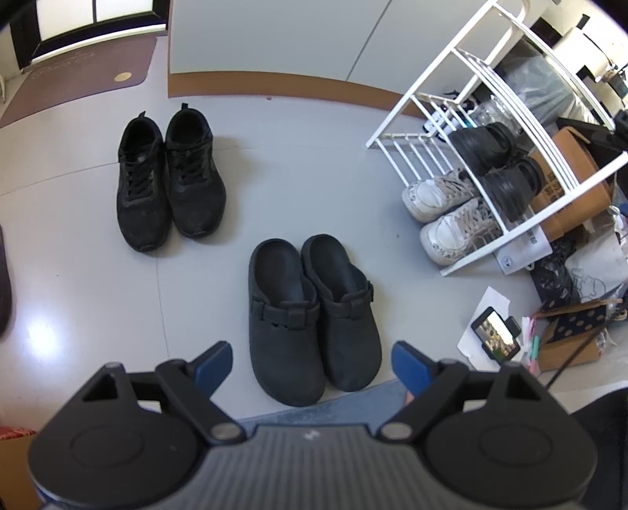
> depth from camera for the floor near x=314, y=164
No need to be exact. Answer in a sentence.
The camera is 66 cm from the floor near x=314, y=164.
> From where this photo was taken, how far away is the dark clogs near x=314, y=313? No need to be exact. Tell me briefly.
Roughly 43 cm from the viewpoint.
> Given the spot at x=479, y=323 and the spot at x=371, y=324, return the one closer to the camera. Answer in a sentence.
That's the spot at x=371, y=324.
> How far away from the viewer does the spot at x=537, y=183 sit? No need to be exact. Tell me briefly.
47 cm, roughly.
> the spot at x=418, y=120 further from lens than the spot at x=451, y=317
True or false?
True.
> Measure the floor near x=314, y=164 to the dark clogs near x=314, y=313, straight line. No need to be exact. Tell me briefly.
40 cm or so.
